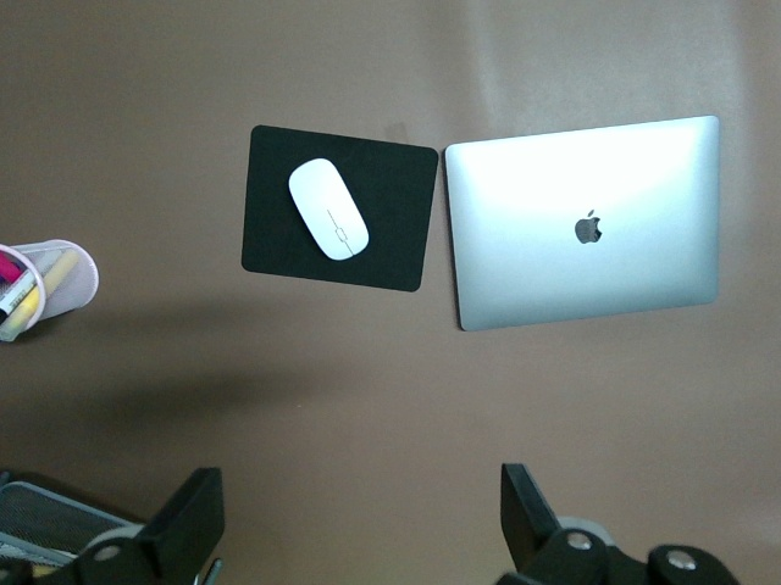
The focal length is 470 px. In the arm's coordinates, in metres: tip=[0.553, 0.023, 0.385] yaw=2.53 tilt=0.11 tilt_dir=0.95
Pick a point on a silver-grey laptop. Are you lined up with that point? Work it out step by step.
Silver-grey laptop: pixel (579, 224)
Where the gripper would land: (385, 285)
Error right in the image ≈ 0.220 m
Error up in the image ≈ 0.065 m
Image right, in the arm's axes = (cos(yaw), sin(yaw)) = (cos(2.53), sin(2.53)) = (-0.819, 0.574)
Image up, in the arm's axes = (-sin(yaw), cos(yaw)) = (-0.574, -0.819)
Move = error right × image right + error up × image up = 0.220 × (-0.819, 0.574) + 0.065 × (-0.574, -0.819) = (-0.217, 0.073) m
New position = tip + move = (0.553, 0.023) + (-0.217, 0.073) = (0.336, 0.096) m
Distance to move = √((-0.217)² + 0.073²) = 0.229 m
Lined up (within 0.02 m)? 0.229 ≥ 0.02, so no
